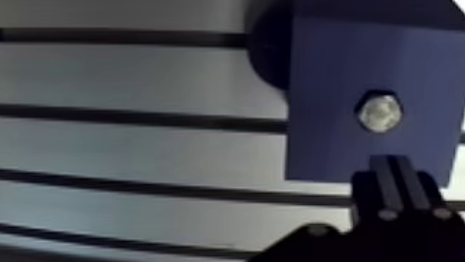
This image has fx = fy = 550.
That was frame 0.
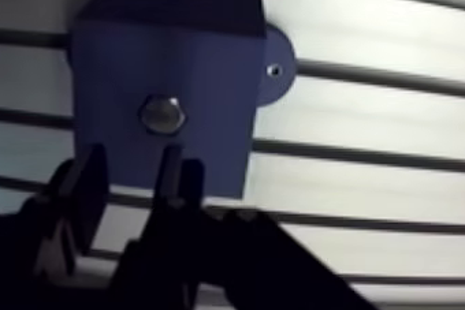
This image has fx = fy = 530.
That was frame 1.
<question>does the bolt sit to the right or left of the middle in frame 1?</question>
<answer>Left.</answer>
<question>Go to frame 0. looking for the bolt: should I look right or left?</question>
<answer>Right.</answer>
